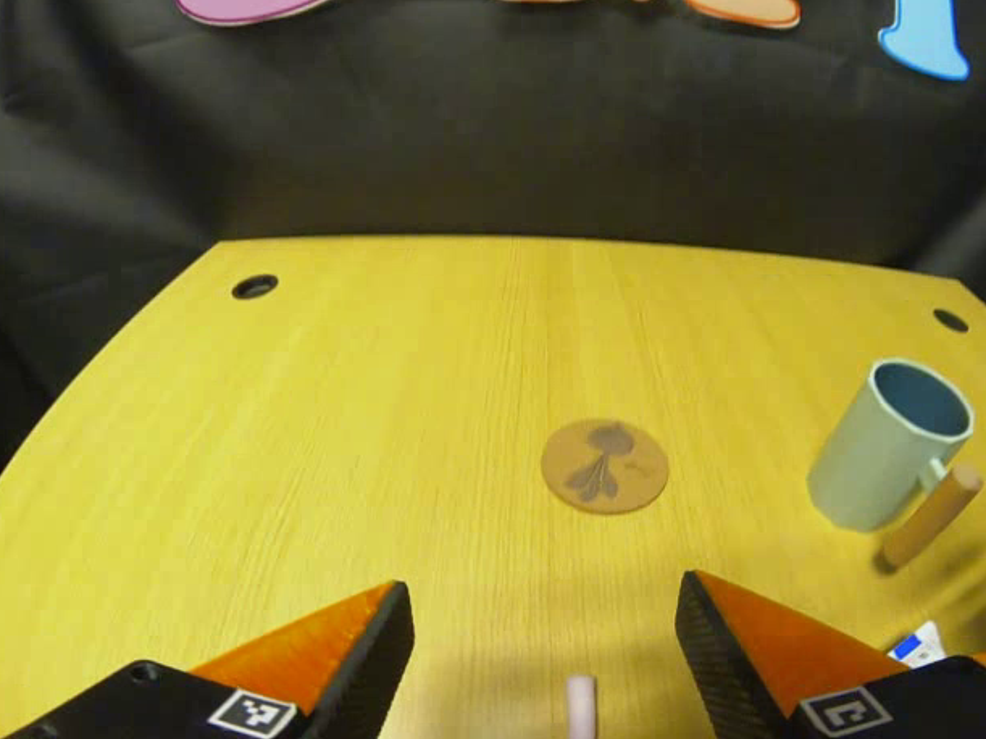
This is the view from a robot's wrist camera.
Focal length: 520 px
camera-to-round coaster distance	0.300 metres.
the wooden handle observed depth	0.210 metres.
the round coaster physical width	0.074 metres.
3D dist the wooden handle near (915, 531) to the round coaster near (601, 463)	0.189 metres.
